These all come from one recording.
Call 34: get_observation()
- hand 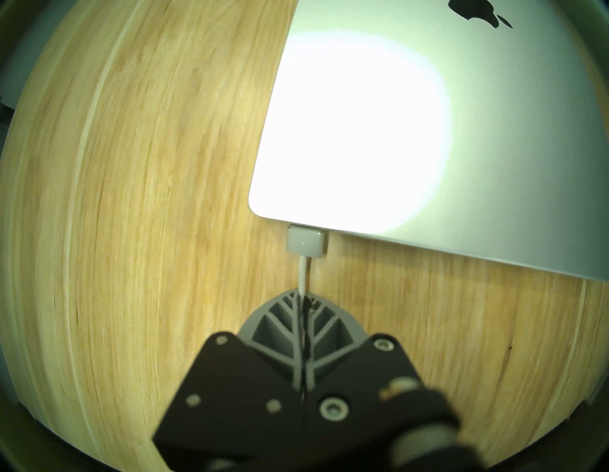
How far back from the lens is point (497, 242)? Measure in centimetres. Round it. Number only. 9
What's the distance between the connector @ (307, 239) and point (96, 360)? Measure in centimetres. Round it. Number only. 19
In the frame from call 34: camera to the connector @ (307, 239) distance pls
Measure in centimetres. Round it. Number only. 10
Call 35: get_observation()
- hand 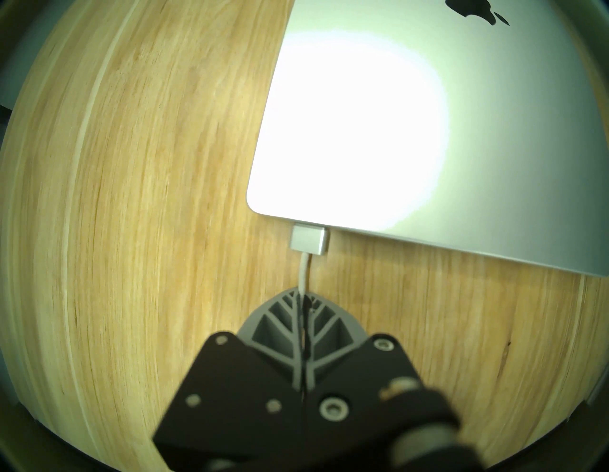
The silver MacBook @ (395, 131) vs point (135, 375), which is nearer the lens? silver MacBook @ (395, 131)
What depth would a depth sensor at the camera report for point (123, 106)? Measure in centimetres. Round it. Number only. 15
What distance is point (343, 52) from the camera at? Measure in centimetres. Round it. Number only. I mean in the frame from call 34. 11
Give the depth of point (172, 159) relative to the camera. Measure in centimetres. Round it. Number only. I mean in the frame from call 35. 14
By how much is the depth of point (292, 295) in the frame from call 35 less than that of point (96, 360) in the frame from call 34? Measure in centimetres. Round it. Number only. 4
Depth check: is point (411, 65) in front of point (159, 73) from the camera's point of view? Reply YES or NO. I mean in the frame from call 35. YES
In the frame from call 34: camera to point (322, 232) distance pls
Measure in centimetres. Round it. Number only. 10
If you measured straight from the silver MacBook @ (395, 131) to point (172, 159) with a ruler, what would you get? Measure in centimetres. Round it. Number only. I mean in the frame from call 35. 13
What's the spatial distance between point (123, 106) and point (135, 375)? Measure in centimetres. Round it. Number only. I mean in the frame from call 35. 19
